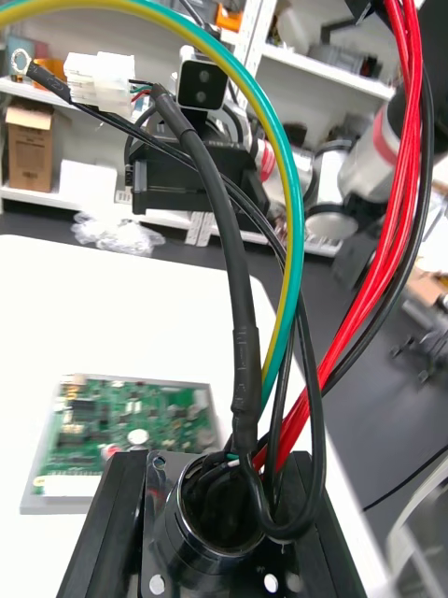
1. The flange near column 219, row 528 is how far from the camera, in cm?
8.2 centimetres
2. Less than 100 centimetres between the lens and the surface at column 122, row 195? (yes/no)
No
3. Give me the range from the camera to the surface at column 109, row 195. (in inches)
98.1 inches
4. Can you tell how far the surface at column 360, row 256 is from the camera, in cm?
260.8 centimetres
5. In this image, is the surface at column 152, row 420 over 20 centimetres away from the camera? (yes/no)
Yes
